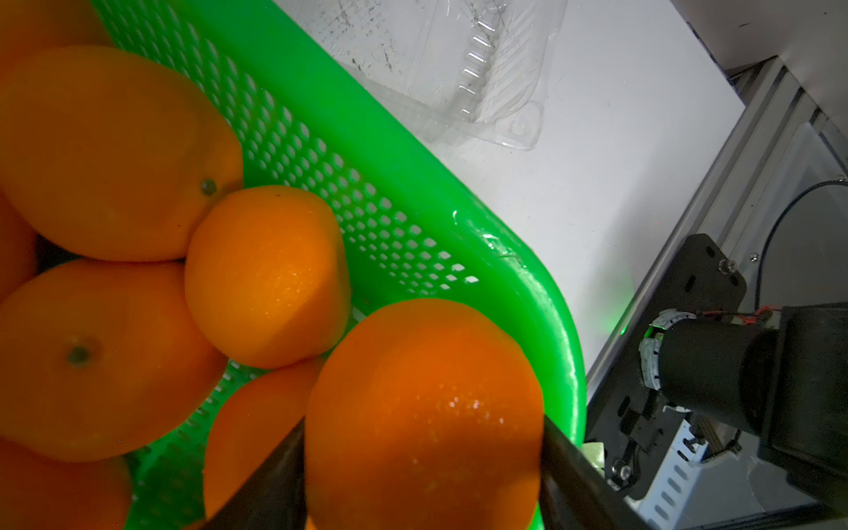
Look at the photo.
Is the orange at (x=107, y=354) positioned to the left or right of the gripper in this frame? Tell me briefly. I'd say left.
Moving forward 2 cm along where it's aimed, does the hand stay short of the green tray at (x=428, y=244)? yep
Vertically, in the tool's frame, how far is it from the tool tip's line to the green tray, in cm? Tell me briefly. Should be 4.1 cm up.
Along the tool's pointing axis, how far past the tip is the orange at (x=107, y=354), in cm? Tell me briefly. Close to 1.6 cm.
